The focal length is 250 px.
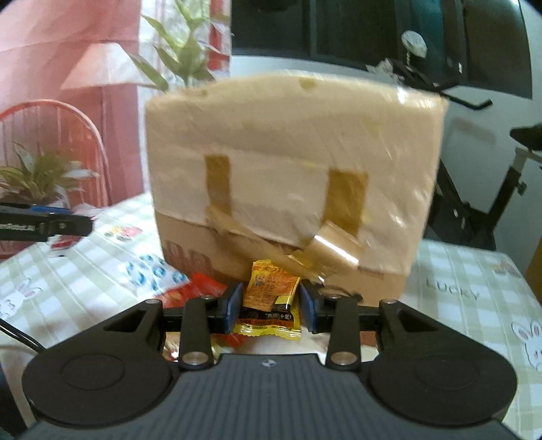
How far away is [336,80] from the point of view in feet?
0.450

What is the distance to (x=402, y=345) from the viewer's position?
0.184ft

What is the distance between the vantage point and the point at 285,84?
15.0 cm

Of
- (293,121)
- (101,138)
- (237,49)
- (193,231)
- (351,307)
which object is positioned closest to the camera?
(351,307)

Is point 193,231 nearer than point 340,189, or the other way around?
point 340,189

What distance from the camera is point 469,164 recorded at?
0.982m

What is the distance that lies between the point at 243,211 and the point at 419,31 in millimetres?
1944

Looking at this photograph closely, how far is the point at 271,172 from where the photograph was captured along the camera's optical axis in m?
0.186

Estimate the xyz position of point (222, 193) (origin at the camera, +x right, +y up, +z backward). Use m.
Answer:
(-0.041, 0.026, -0.218)

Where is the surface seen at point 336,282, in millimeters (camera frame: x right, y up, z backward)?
(55, -47, -196)

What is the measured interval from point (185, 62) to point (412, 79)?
0.987 metres

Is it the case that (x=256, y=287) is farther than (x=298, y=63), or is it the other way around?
(x=298, y=63)

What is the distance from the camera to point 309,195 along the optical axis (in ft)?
0.586

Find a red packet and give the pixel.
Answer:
(190, 291)

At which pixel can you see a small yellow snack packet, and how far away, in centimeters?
[271, 298], 13.0 centimeters

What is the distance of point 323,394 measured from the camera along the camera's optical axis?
4.3 centimetres

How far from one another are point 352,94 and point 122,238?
42.4 centimetres

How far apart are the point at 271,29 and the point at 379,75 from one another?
70.8cm

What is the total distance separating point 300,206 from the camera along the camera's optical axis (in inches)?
7.28
